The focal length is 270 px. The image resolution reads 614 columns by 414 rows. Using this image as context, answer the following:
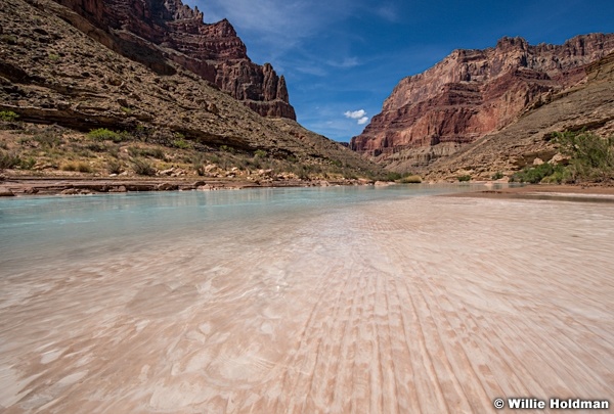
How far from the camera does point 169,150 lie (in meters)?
25.2

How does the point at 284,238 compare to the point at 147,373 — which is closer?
the point at 147,373

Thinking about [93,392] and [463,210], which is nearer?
[93,392]

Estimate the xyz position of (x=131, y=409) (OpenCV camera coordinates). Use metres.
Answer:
(-0.65, 0.75, 0.99)

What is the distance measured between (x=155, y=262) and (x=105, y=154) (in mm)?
21852

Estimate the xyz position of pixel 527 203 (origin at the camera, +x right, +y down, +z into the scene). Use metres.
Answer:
(6.43, -0.09, 7.83)

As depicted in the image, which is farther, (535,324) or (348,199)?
(348,199)

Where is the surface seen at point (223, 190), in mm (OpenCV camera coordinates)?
(-5738, -1126, 18484)

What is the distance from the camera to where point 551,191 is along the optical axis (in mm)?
12625

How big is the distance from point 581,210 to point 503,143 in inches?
2024

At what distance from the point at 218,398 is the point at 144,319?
91 cm

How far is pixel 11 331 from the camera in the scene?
1556 mm

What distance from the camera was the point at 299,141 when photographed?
5312cm

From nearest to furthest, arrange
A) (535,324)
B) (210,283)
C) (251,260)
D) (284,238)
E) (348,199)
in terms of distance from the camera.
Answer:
(535,324), (210,283), (251,260), (284,238), (348,199)

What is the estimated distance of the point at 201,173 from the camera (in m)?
22.2

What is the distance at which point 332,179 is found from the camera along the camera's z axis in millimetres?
35250

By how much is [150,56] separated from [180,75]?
7364 millimetres

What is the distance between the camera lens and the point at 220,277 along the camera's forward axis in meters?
2.38

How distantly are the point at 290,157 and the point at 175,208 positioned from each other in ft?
112

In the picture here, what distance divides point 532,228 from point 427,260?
2678 millimetres

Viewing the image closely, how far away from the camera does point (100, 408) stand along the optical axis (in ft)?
3.29

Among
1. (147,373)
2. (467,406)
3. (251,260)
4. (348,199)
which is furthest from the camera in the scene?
(348,199)

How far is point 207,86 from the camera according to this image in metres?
49.0
